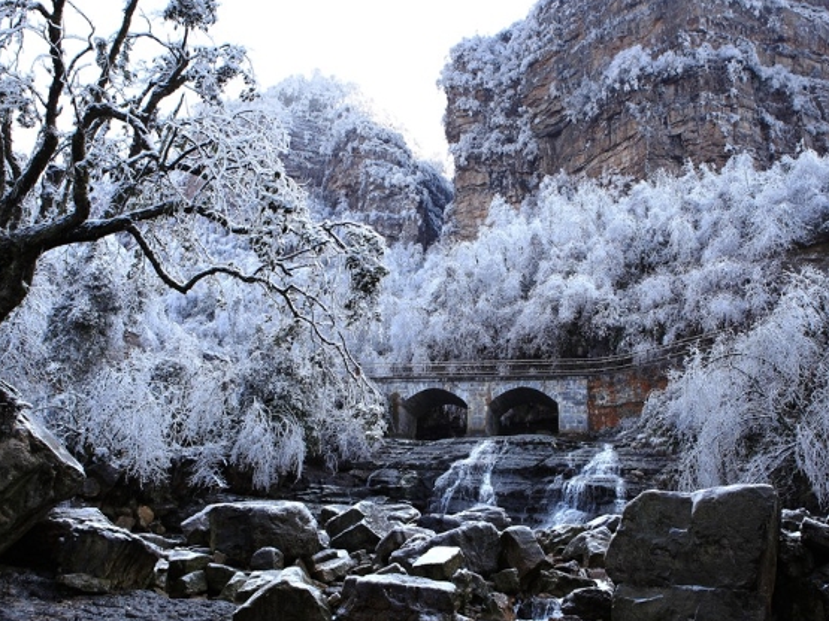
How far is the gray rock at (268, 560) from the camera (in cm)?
780.1
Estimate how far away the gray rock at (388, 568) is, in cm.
713.9
